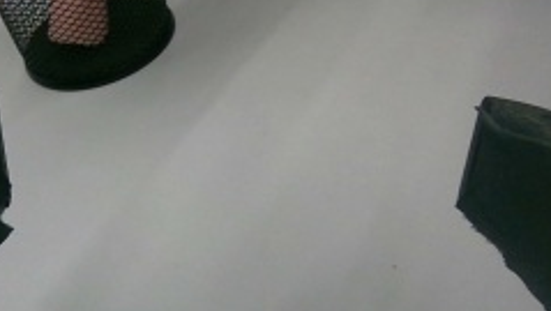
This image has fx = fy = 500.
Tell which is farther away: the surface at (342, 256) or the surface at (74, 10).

surface at (74, 10)

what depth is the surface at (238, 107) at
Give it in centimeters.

21.3

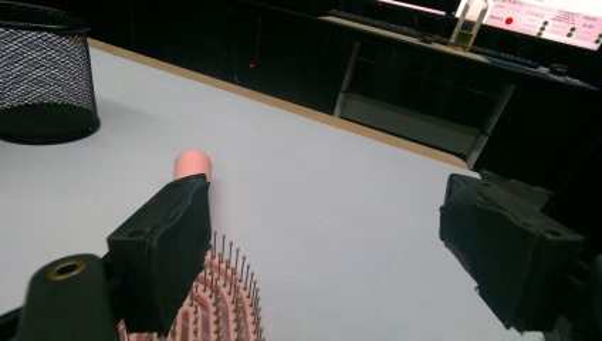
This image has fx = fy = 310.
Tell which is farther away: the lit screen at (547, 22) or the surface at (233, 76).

surface at (233, 76)

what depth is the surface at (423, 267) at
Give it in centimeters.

23.5

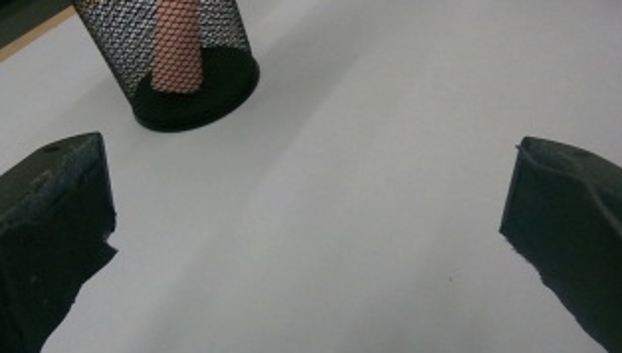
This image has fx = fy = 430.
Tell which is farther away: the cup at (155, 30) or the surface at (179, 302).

cup at (155, 30)

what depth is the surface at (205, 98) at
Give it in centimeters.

24.2

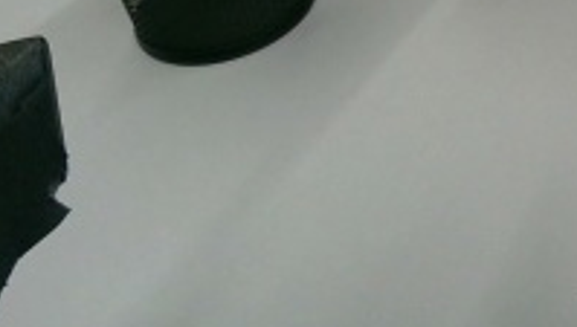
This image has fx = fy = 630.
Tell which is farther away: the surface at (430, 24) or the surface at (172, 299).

surface at (430, 24)

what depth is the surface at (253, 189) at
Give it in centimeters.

20.2

